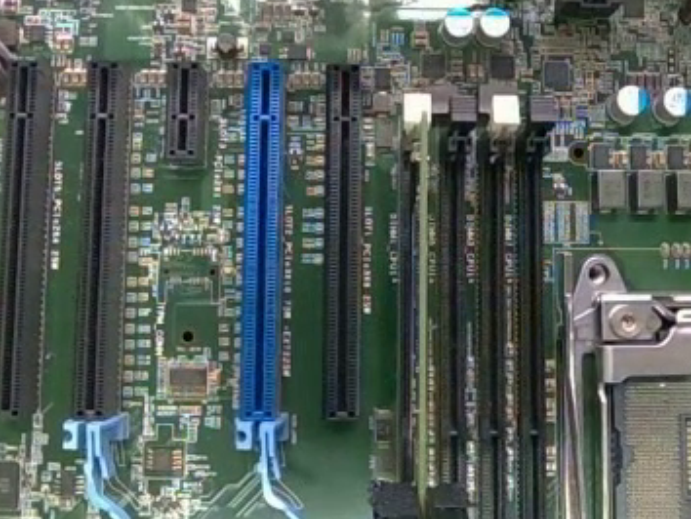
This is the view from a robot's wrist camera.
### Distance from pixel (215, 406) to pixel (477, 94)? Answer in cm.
10.8 cm

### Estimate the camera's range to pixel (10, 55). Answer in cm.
20.3 cm

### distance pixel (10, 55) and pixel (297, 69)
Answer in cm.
7.5 cm

